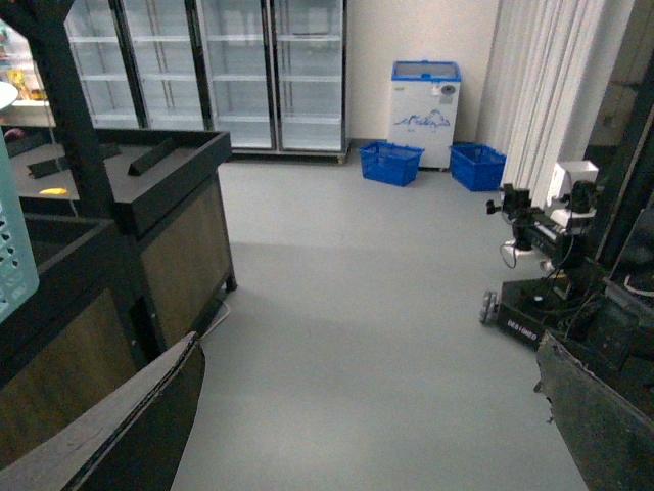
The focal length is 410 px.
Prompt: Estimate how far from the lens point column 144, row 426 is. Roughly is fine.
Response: I'd say 7 cm.

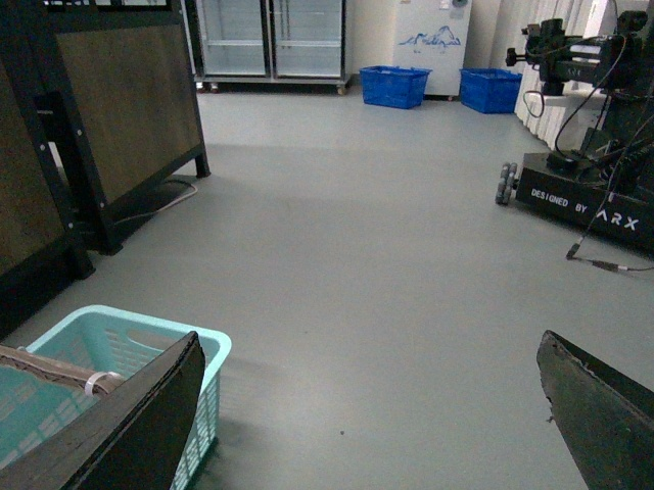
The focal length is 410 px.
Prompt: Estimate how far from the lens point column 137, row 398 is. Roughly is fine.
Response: I'd say 7 cm.

